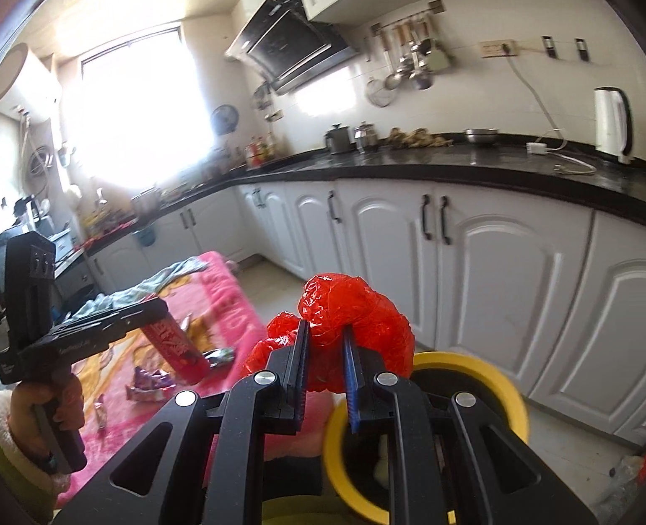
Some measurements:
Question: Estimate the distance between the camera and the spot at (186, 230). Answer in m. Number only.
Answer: 1.69

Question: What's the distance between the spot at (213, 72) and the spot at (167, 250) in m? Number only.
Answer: 1.82

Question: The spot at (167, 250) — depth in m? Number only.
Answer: 1.63

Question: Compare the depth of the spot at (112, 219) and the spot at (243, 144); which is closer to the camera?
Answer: spot at (112, 219)

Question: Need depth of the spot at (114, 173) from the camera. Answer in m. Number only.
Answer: 1.59

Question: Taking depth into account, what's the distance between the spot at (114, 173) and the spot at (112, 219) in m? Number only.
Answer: 0.41

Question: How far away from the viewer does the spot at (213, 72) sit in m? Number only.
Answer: 1.87

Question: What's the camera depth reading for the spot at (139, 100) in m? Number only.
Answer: 1.56

